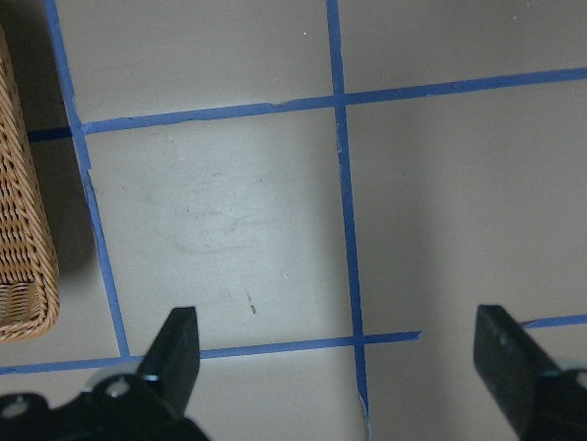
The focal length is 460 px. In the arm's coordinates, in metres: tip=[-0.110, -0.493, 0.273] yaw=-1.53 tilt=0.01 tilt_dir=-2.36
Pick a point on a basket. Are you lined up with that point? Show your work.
Basket: at (17, 253)
Going straight down, the gripper lands at: (319, 183)
Error right in the picture ~ -0.281 m
Error up in the picture ~ -0.056 m
Picture right, in the arm's axes = (cos(yaw), sin(yaw)) = (cos(-1.53), sin(-1.53)) = (0.041, -0.999)
Picture up, in the arm's axes = (-sin(yaw), cos(yaw)) = (0.999, 0.041)
Move = error right * picture right + error up * picture up = -0.281 * (0.041, -0.999) + (-0.056) * (0.999, 0.041) = (-0.067, 0.278) m
New position = tip + move = (-0.110, -0.493) + (-0.067, 0.278) = (-0.177, -0.215) m
Length of the move = sqrt((-0.067)**2 + 0.278**2) = 0.286 m
Lined up (within 0.02 m)? 0.286 >= 0.02, so no
